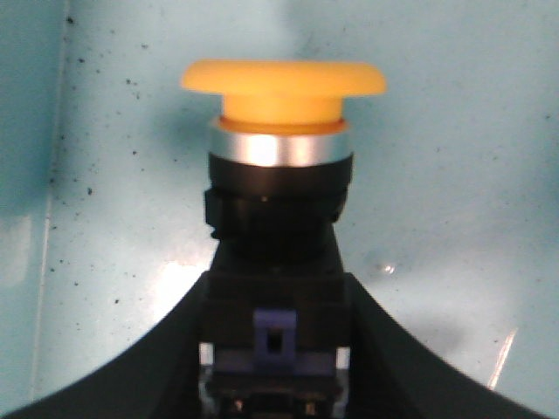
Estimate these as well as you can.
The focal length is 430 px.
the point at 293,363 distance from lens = 0.087 m
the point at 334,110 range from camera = 0.089 m
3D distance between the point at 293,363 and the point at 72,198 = 0.099 m
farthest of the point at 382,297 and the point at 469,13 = The point at 382,297
